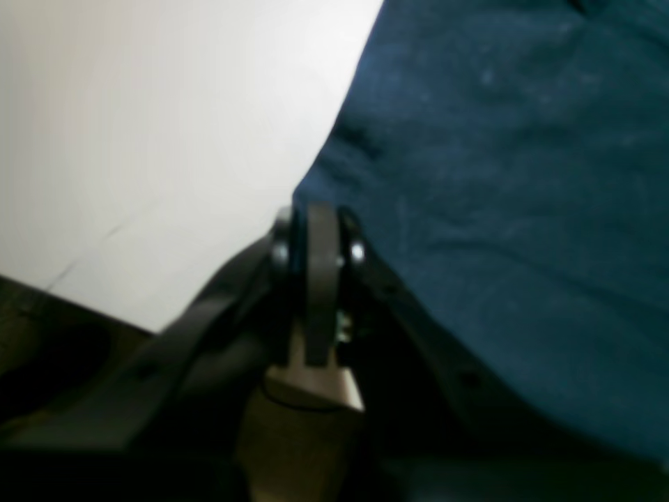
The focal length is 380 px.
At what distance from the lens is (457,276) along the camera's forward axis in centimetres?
15.7

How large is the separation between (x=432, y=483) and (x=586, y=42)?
0.17 metres

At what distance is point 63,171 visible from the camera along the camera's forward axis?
13.9 cm

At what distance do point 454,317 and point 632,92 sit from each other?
0.354 ft

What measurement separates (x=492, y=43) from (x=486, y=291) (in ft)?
0.31

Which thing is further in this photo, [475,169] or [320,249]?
[475,169]

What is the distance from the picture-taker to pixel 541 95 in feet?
0.49

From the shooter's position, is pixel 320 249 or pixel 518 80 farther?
pixel 518 80

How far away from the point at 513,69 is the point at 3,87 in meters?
0.19

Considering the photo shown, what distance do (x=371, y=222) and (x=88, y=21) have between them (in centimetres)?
13.2

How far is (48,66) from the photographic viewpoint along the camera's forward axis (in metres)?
0.14

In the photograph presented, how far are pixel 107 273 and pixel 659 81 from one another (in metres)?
0.22

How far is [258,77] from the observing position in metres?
0.14

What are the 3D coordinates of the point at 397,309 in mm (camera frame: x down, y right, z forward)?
(12, 13, 81)

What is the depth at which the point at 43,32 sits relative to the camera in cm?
13.5

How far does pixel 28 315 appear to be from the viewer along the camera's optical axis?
2.810 feet

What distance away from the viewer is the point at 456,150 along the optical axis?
0.15 meters

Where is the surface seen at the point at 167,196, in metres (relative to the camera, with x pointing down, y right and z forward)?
(-0.021, -0.064, 0.142)

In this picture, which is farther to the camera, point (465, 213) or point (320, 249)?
point (465, 213)

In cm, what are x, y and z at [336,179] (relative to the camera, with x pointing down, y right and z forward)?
(-2.8, 0.0, 14.8)

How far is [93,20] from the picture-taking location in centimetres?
13.5
